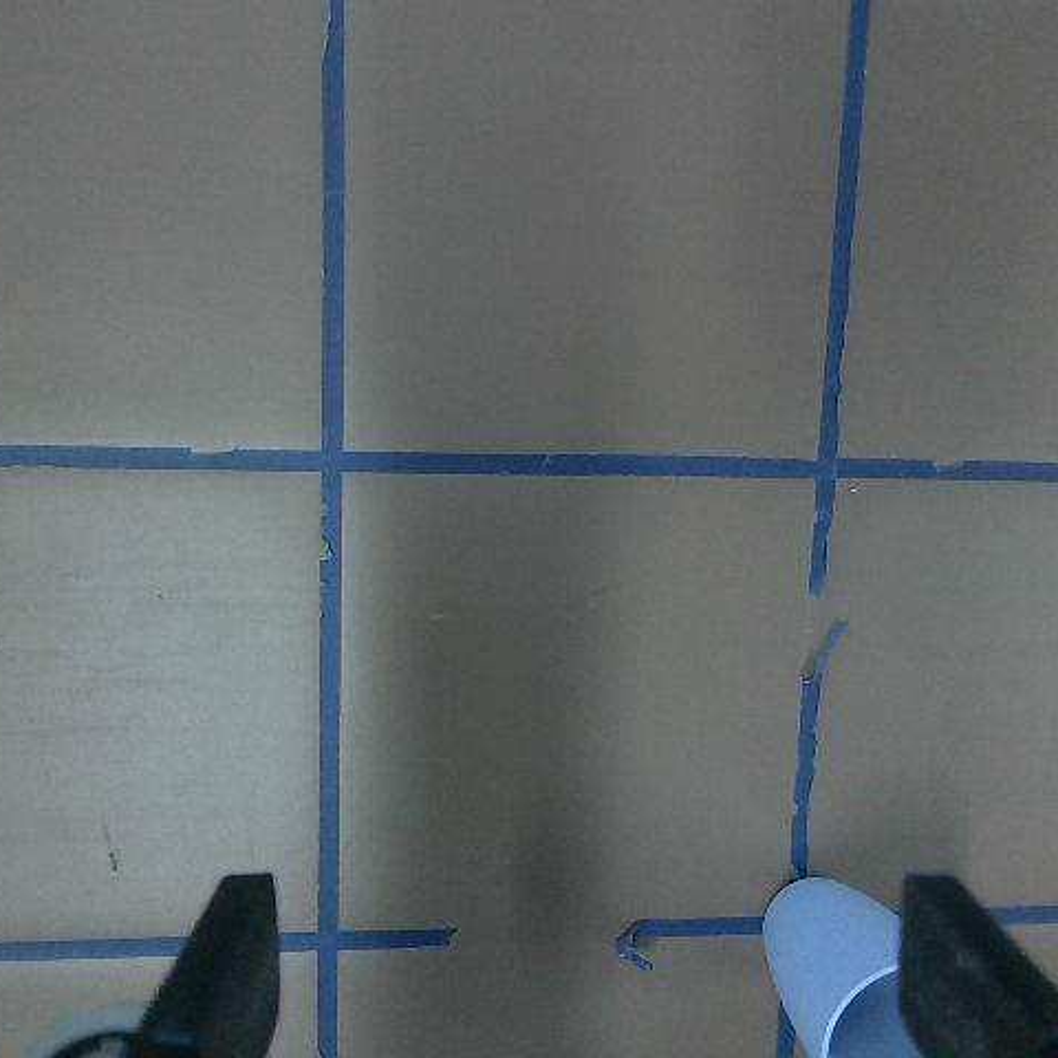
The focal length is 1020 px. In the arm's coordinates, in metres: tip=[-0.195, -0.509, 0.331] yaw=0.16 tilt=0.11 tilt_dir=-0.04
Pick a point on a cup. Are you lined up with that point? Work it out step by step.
Cup: at (832, 937)
Spot straight below the gripper: (455, 564)
Offset right in the image ≈ 0.167 m
Offset up in the image ≈ -0.167 m
Image right, in the arm's axes = (cos(yaw), sin(yaw)) = (cos(0.16), sin(0.16)) = (0.987, 0.159)
Image up, in the arm's axes = (-sin(yaw), cos(yaw)) = (-0.159, 0.987)
Move = offset right × image right + offset up × image up = 0.167 × (0.987, 0.159) + (-0.167) × (-0.159, 0.987) = (0.191, -0.138) m
New position = tip + move = (-0.195, -0.509) + (0.191, -0.138) = (-0.004, -0.647) m
Distance to move = √(0.191² + (-0.138)²) = 0.236 m
Lined up (within 0.02 m)? 0.236 ≥ 0.02, so no
